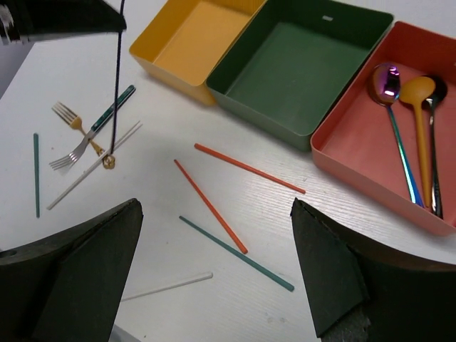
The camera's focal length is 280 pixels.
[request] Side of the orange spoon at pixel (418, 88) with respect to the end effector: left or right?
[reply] Right
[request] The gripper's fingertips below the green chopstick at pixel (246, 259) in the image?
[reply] No
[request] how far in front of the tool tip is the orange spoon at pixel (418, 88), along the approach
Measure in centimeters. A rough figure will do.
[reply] 23 centimeters
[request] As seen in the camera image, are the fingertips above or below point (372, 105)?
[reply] Below
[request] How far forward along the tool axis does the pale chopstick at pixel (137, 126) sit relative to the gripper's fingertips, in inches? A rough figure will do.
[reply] 12 inches
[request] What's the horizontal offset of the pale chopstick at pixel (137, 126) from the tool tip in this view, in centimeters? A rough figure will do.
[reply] Left: 16 centimeters
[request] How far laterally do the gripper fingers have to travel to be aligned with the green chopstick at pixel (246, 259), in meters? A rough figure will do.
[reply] Right: 0.03 meters
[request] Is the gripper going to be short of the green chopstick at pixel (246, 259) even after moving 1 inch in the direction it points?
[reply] Yes
